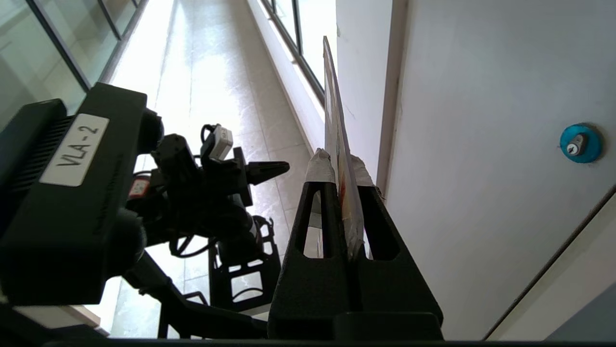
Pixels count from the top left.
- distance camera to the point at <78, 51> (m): 2.160
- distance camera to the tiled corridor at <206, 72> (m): 3.396
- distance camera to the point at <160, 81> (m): 3.425
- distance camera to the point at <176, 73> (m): 3.511
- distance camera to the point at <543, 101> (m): 0.409
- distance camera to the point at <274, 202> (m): 2.038
